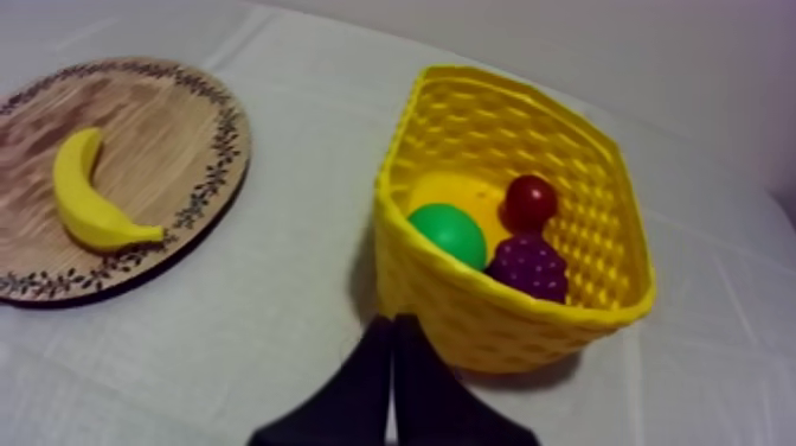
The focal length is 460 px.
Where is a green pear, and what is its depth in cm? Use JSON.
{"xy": [448, 231], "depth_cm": 27.8}
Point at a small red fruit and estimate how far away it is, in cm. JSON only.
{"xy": [530, 199], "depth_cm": 36.9}
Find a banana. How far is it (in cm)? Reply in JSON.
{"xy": [82, 196], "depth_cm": 25.1}
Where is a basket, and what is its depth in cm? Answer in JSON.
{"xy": [474, 310], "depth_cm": 22.6}
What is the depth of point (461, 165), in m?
0.412
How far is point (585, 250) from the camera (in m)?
0.339
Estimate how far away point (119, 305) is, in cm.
24.9
